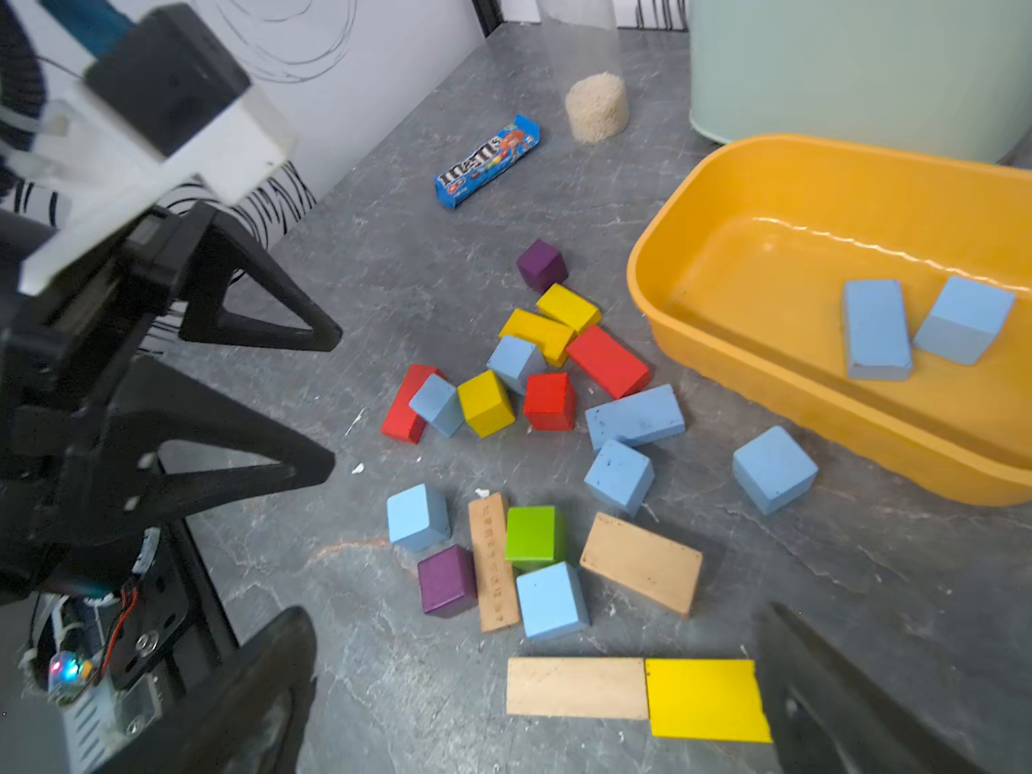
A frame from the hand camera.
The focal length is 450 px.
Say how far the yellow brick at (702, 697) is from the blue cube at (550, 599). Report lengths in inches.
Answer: 3 inches
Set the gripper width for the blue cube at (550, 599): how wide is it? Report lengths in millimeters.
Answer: I'd estimate 35 millimeters.
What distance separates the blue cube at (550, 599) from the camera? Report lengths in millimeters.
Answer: Around 246 millimeters.
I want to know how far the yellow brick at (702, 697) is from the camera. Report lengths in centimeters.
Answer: The yellow brick at (702, 697) sits about 22 centimeters away.
